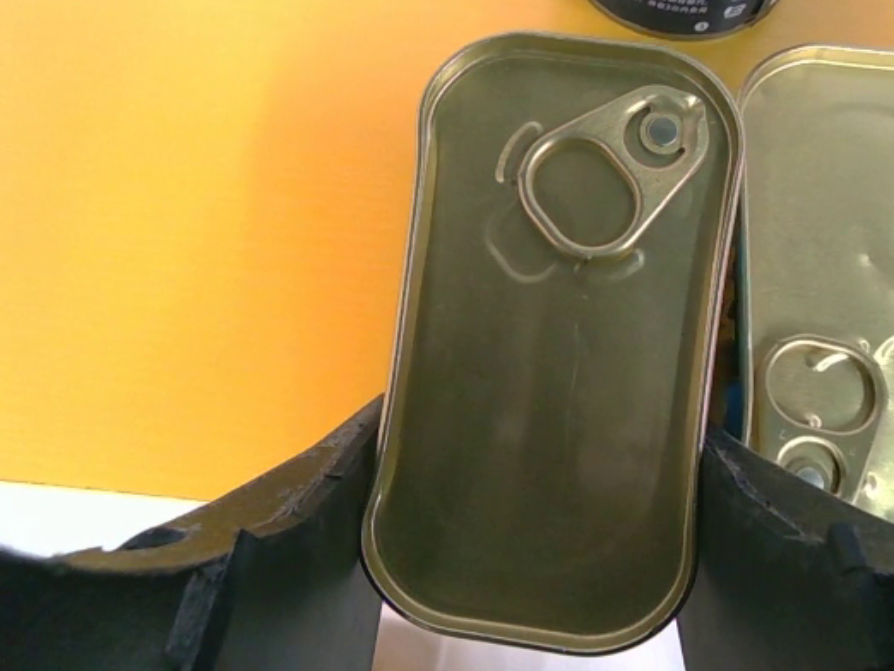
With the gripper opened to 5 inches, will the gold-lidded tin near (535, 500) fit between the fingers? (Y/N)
Y

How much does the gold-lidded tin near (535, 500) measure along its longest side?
4.0 inches

